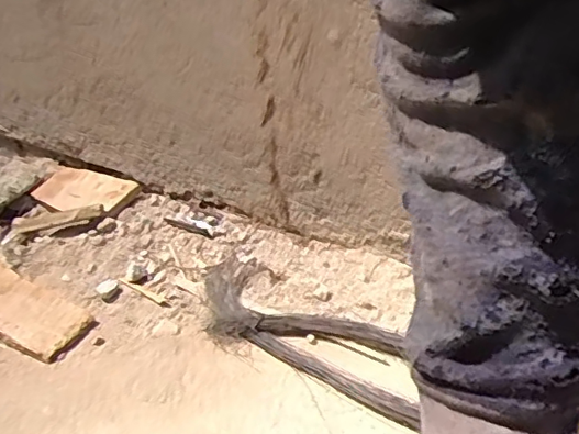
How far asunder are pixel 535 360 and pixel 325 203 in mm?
678

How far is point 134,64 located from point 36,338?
43.0 cm

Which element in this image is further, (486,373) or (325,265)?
(325,265)

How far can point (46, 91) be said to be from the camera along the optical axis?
1.061 metres

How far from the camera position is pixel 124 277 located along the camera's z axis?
2.860 ft

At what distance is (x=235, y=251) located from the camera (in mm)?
925

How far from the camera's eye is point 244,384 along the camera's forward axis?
2.403ft

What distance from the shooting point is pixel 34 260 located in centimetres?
91.3

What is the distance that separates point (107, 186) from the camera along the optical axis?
41.31 inches

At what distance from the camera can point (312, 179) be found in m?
0.916

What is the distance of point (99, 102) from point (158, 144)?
122mm

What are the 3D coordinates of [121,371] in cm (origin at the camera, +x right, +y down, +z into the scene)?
(-19.6, 18.1, 73.7)

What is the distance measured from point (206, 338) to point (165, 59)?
41.8cm

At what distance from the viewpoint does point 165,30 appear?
910 millimetres

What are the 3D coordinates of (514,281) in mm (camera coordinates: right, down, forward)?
(84, 24, 246)

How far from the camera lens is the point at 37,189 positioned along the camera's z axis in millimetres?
1047

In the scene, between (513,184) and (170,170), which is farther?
(170,170)

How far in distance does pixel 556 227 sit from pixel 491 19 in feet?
0.257

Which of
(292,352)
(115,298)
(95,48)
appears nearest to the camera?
(292,352)

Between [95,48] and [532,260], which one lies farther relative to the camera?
[95,48]

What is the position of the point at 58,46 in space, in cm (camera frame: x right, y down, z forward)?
(-37.6, -27.8, 102.4)

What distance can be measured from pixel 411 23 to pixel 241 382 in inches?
22.10

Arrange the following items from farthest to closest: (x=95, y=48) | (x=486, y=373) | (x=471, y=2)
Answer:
(x=95, y=48) → (x=486, y=373) → (x=471, y=2)
